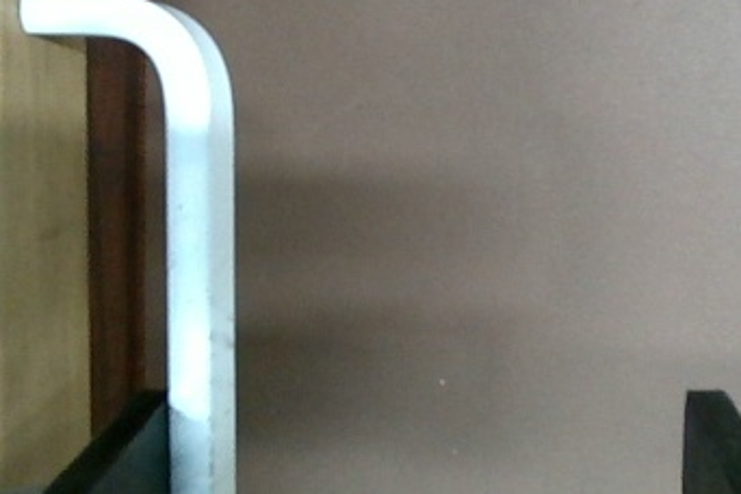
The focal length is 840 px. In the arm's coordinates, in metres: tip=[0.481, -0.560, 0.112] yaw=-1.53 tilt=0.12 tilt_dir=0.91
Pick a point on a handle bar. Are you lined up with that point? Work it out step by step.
Handle bar: pixel (202, 245)
Going straight down, the gripper lands at: (493, 301)
Error right in the image ~ -0.034 m
Error up in the image ~ 0.043 m
Image right, in the arm's axes = (cos(yaw), sin(yaw)) = (cos(-1.53), sin(-1.53)) = (0.041, -0.999)
Image up, in the arm's axes = (-sin(yaw), cos(yaw)) = (0.999, 0.041)
Move = error right * image right + error up * image up = -0.034 * (0.041, -0.999) + 0.043 * (0.999, 0.041) = (0.042, 0.036) m
New position = tip + move = (0.481, -0.560) + (0.042, 0.036) = (0.523, -0.524) m
Length of the move = sqrt(0.042**2 + 0.036**2) = 0.055 m
Lined up (within 0.02 m)? 0.055 >= 0.02, so no
